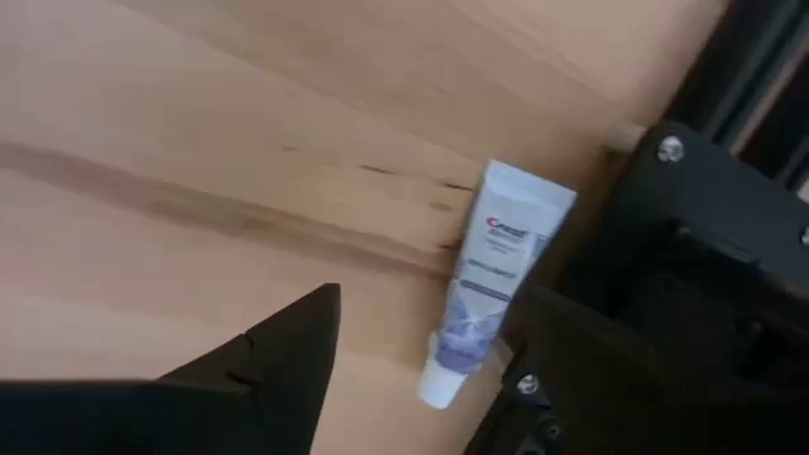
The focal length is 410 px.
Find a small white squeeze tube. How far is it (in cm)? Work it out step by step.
Position in the image: (493, 281)
Edge pixels: (442, 407), (533, 174)
Span in pixels = sqrt((533 - 442)^2 + (407 - 174)^2) = 250 px
Actual span ≈ 10.5 cm
Distance from the camera = focal length * actual span / span in pixels = 410 * 10.5 / 250 = 17.2 cm
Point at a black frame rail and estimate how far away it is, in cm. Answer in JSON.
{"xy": [736, 78], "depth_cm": 16.0}
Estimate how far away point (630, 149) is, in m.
0.173
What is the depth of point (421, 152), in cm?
15.1
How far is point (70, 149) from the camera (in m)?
0.119
